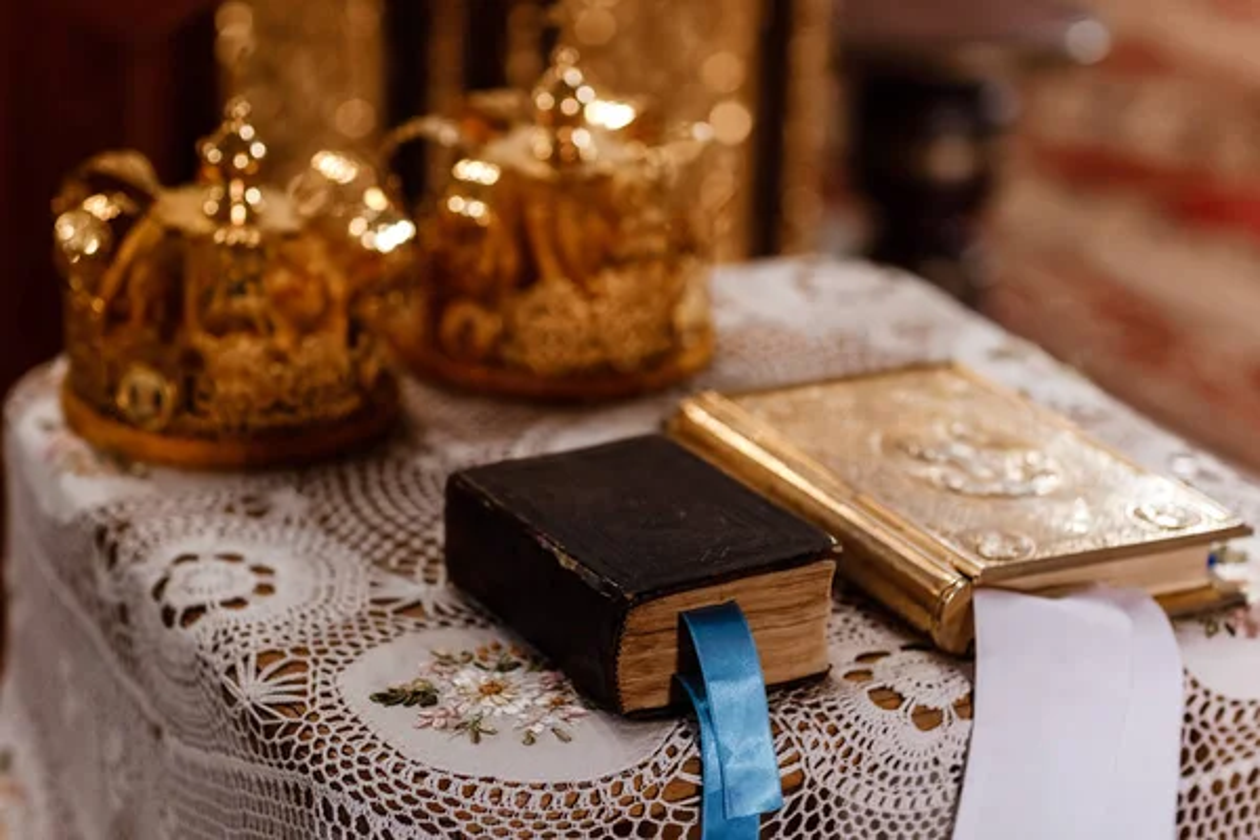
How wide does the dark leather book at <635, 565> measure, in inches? Close to 4.8 in.
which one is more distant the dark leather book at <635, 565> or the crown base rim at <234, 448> That would be the crown base rim.
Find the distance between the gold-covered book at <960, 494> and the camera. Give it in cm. I'd estimate 143.8 cm.
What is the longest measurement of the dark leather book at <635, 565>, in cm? Estimated 17.8 cm.
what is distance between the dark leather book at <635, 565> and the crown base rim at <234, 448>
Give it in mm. roughly 306 mm
